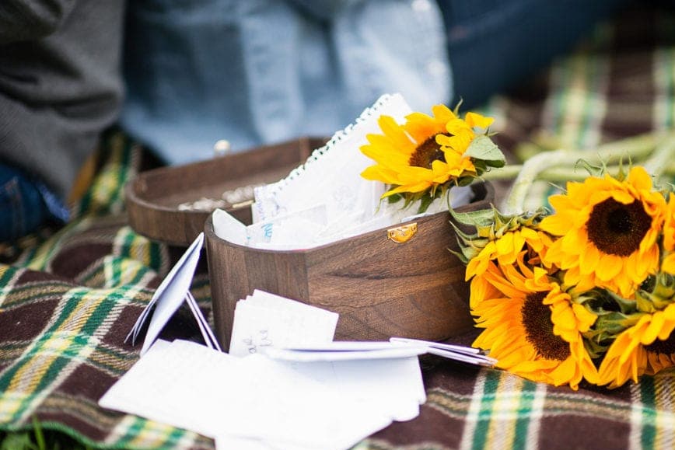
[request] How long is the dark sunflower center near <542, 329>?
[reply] Approximately 5.7 centimetres.
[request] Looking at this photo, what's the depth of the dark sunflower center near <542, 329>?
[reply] Roughly 97.3 centimetres from the viewpoint.
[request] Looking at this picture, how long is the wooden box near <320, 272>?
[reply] That's around 29.8 centimetres.
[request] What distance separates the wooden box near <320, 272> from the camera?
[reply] The depth is 95.5 centimetres.
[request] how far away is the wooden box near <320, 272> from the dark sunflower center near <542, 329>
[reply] Roughly 18.5 centimetres.
